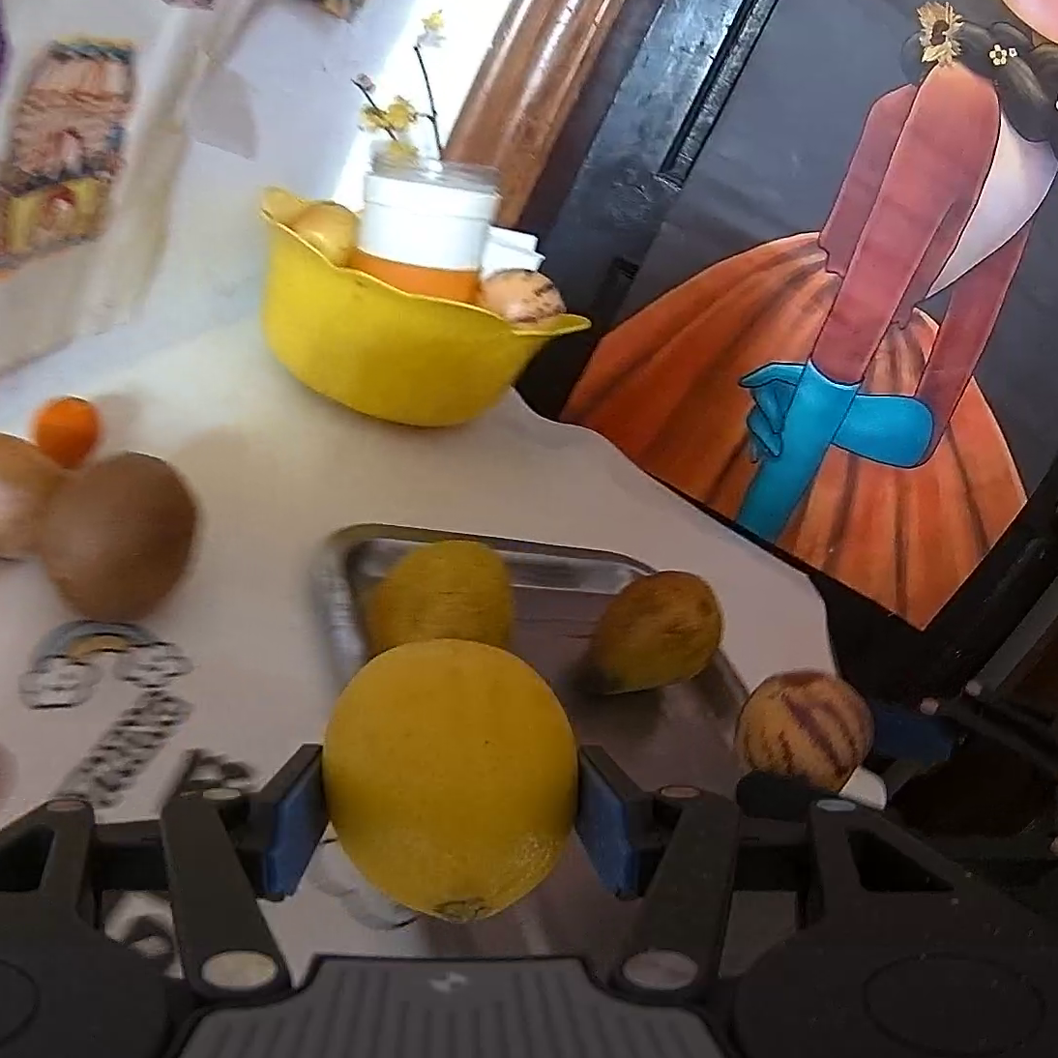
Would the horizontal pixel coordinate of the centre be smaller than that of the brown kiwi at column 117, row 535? no
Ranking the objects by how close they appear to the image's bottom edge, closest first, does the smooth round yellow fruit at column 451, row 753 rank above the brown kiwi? yes
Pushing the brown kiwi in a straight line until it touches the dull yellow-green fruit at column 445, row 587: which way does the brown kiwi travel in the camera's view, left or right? right
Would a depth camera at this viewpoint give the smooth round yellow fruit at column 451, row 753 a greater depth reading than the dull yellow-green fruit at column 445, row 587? no
